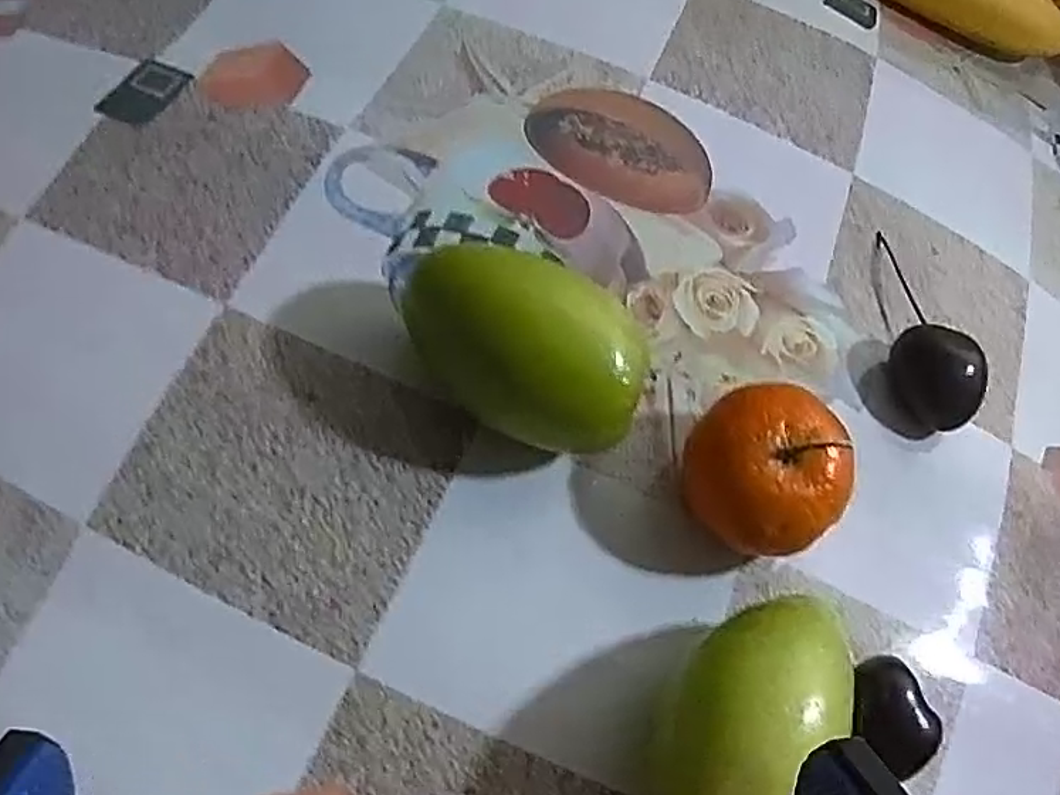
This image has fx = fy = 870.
If the dark cherry at pixel (935, 371) stays put and the green mango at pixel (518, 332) is nudged so they separate, which way is the green mango nudged, left or right, as the camera sees it?
A: left B: right
=> A
If the dark cherry at pixel (935, 371) slid into the green mango, which way would the green mango get knocked from the camera's view, right or left?
A: right B: left
=> B
